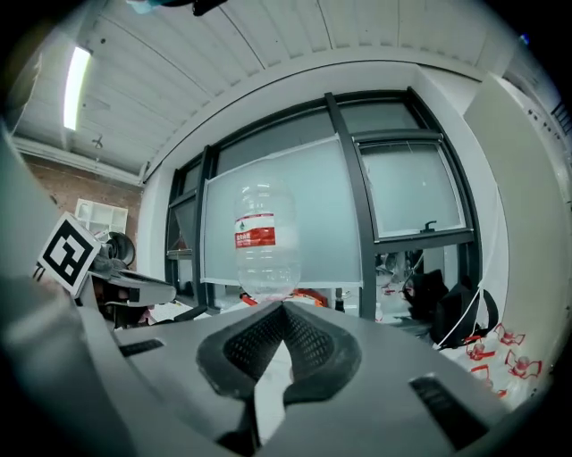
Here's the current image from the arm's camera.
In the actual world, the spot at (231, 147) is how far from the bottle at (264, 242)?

The actual distance between the spot at (231, 147) and the bottle at (264, 242) is close to 175.4 cm.

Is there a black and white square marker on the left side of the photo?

Yes, a black and white square marker is on the left side.

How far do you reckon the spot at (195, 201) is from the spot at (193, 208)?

The spot at (193, 208) lies at a distance from the spot at (195, 201) of about 21.8 cm.

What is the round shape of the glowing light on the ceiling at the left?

The ceiling light isn't round; it is a long, straight strip.

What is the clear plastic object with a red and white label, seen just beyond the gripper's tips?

Bottle

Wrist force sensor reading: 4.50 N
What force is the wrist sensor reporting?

4.50 N

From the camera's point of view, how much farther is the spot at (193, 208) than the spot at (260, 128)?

Along the viewing axis, the spot at (193, 208) lies beyond the spot at (260, 128) by 25.0 cm.

